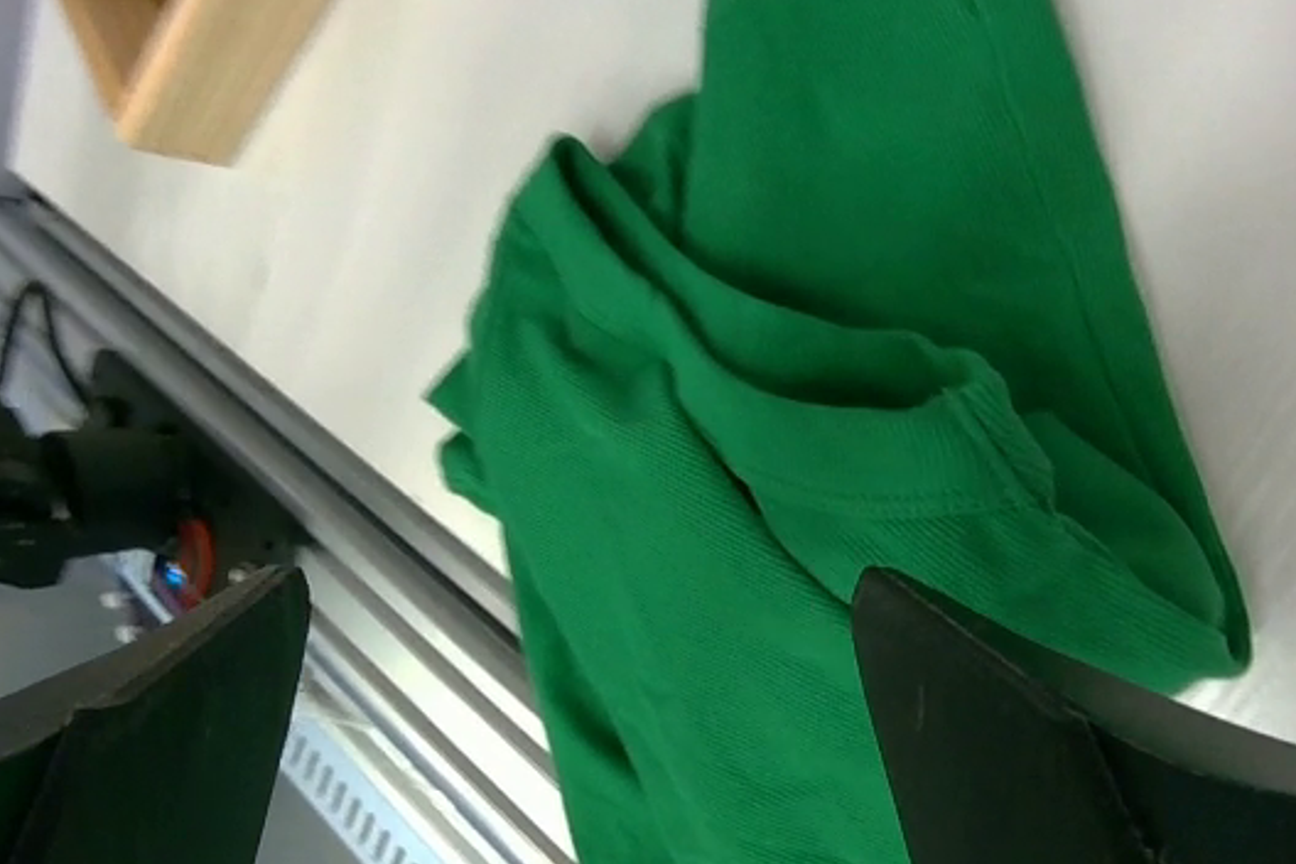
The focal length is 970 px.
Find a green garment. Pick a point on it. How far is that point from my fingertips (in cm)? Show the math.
Where the fingertips would meet: pixel (577, 592), depth ~ 14.9 cm
Green garment: pixel (806, 344), depth ~ 24.2 cm
Forward = object depth - fingertip depth = 24.2 - 14.9 = 9.3 cm
Right of the fingertips ~ 5.6 cm
Down from the fingertips ~ -5.0 cm
Straight-line distance = sqrt(forward**2 + right**2 + down**2) = sqrt(9.3**2 + 5.6**2 + (-5.0)**2) = 12.0 cm
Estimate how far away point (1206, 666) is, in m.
0.204
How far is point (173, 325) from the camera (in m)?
0.515
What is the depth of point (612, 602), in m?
0.278
